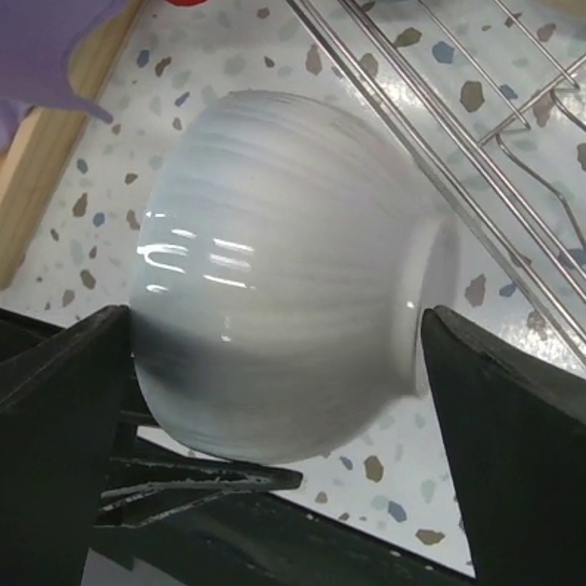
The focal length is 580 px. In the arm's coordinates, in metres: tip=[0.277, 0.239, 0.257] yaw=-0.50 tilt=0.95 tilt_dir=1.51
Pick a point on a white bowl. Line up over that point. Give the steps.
White bowl: at (269, 285)
Going straight down, the gripper lands at: (274, 317)
Error right in the image ≈ 0.008 m
Error up in the image ≈ 0.010 m
Image right, in the arm's axes = (cos(yaw), sin(yaw)) = (cos(-0.50), sin(-0.50)) = (0.878, -0.479)
Image up, in the arm's axes = (-sin(yaw), cos(yaw)) = (0.479, 0.878)
Move = error right · image right + error up · image up = 0.008 · (0.878, -0.479) + 0.010 · (0.479, 0.878) = (0.012, 0.005) m
New position = tip + move = (0.277, 0.239) + (0.012, 0.005) = (0.289, 0.244) m
Distance to move = √(0.012² + 0.005²) = 0.013 m
Lined up to begin with (within 0.02 m)? 0.013 < 0.02, so yes
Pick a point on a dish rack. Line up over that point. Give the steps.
Dish rack: at (542, 173)
Going straight down, the gripper lands at: (274, 317)
Error right in the image ≈ 0.034 m
Error up in the image ≈ 0.053 m
Image right, in the arm's axes = (cos(yaw), sin(yaw)) = (cos(-0.50), sin(-0.50)) = (0.878, -0.479)
Image up, in the arm's axes = (-sin(yaw), cos(yaw)) = (0.479, 0.878)
Move = error right · image right + error up · image up = 0.034 · (0.878, -0.479) + 0.053 · (0.479, 0.878) = (0.055, 0.030) m
New position = tip + move = (0.277, 0.239) + (0.055, 0.030) = (0.332, 0.269) m
Distance to move = √(0.055² + 0.030²) = 0.063 m
Lined up to begin with (within 0.02 m)? 0.063 ≥ 0.02, so no
